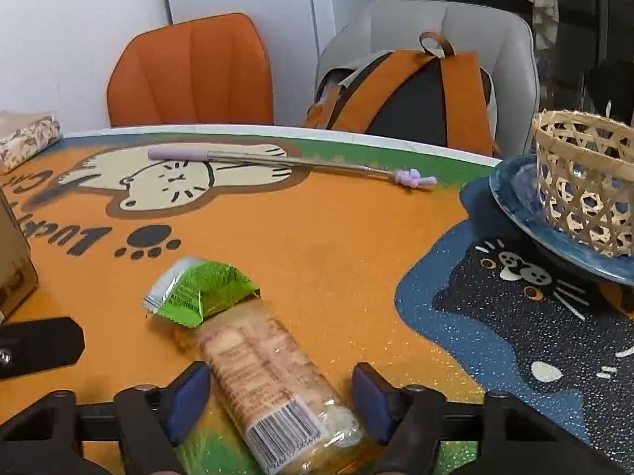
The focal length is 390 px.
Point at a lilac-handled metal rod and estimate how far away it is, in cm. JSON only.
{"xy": [269, 159], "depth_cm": 35.0}
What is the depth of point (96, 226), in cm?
31.3
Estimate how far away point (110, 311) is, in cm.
22.3
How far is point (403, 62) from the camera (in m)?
0.590
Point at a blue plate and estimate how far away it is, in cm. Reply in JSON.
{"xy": [578, 249], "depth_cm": 16.5}
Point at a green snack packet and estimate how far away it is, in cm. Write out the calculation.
Location: (207, 290)
Opposite edges: (148, 314), (237, 269)
Size in pixels = sqrt((237 - 148)**2 + (314 - 269)**2) = 100 px
True size ~ 5.1 cm
Depth = focal length * true size / size in pixels = 390 * 5.1 / 100 = 19.9 cm
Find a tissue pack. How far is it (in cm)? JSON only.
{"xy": [21, 140], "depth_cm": 53.3}
